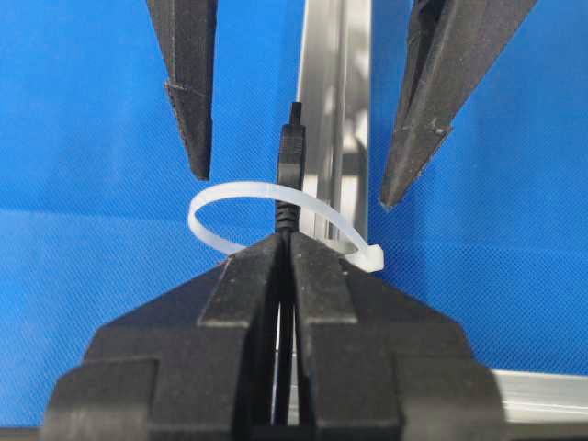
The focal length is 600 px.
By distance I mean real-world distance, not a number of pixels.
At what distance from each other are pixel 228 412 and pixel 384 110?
222mm

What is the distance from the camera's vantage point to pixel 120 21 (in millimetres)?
291

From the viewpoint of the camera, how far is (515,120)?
268mm

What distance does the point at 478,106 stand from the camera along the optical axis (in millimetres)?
271

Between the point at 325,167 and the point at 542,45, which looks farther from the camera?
the point at 542,45

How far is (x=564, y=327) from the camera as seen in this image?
0.23m

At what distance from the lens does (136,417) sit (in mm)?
65

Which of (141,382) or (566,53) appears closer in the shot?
(141,382)

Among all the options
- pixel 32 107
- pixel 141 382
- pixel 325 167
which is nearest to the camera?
pixel 141 382

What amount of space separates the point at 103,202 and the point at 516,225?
170 mm

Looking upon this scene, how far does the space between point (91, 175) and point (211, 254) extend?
64mm

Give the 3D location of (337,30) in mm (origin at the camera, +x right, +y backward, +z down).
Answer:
(21, -261, -87)

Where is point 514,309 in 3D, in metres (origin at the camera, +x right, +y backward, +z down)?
(0.085, -0.227, 0.031)

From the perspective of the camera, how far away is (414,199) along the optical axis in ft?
0.82

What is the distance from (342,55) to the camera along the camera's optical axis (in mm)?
253

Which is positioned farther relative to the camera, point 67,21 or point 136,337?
point 67,21

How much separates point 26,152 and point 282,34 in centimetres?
12.9

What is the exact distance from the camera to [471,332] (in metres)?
0.22

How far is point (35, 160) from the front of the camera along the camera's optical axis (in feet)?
0.83

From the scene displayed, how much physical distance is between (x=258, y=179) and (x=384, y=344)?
0.586 ft

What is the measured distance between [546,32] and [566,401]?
7.41 inches

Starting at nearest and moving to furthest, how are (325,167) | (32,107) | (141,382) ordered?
(141,382), (325,167), (32,107)

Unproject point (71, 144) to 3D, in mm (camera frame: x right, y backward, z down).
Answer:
(-95, -258, -36)
